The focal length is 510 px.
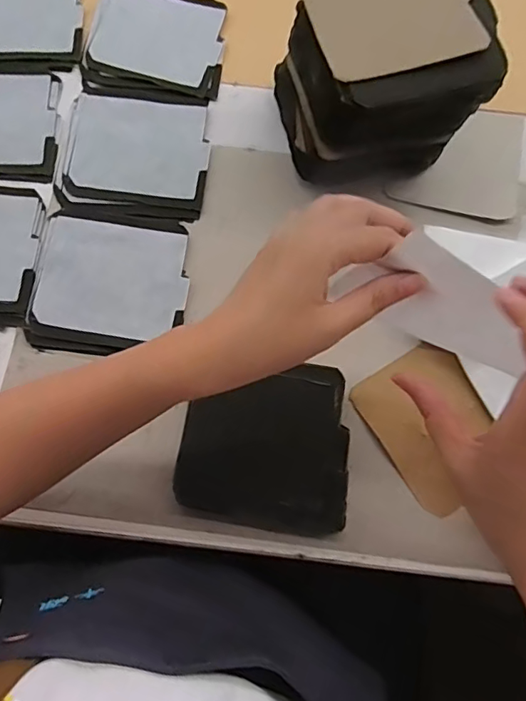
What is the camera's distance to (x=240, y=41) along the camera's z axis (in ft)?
1.766

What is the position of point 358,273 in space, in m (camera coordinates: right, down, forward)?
(0.057, -0.047, 0.316)

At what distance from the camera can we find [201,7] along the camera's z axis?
0.546m

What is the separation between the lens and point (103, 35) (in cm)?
52.8

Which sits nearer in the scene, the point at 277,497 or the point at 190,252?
the point at 277,497

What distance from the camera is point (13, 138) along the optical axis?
484 millimetres

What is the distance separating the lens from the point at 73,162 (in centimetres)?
48.8

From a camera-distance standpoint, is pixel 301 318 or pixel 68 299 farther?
pixel 68 299

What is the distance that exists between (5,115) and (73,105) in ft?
0.224

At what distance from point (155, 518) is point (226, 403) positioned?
0.375 ft

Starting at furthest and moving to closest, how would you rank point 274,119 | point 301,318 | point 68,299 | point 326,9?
point 274,119, point 68,299, point 326,9, point 301,318

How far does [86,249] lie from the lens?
0.463 metres

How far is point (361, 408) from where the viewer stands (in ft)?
1.502

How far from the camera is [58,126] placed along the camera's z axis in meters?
0.498

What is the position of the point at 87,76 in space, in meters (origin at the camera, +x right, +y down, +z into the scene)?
(-0.185, -0.288, 0.514)

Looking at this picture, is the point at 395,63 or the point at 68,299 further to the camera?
the point at 68,299

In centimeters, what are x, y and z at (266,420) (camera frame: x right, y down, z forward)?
(0.2, 5.6, 41.7)

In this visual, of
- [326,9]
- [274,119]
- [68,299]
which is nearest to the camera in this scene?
[326,9]

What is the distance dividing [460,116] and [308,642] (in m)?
0.429

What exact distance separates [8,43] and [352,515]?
582 millimetres

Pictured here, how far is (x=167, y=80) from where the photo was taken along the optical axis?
1.715ft

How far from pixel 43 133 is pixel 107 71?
9.8 centimetres

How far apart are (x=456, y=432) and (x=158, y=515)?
0.834 feet
